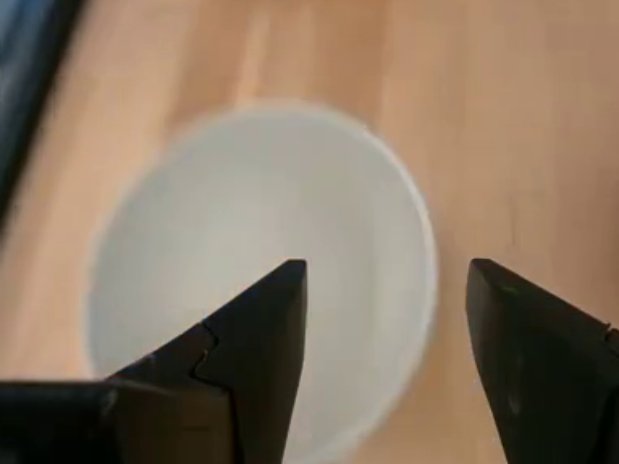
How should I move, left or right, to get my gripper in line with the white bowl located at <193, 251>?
left
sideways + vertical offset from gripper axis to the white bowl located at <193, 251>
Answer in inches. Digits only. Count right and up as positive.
[-3.3, -2.4]
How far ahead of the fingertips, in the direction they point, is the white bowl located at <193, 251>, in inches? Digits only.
5.4
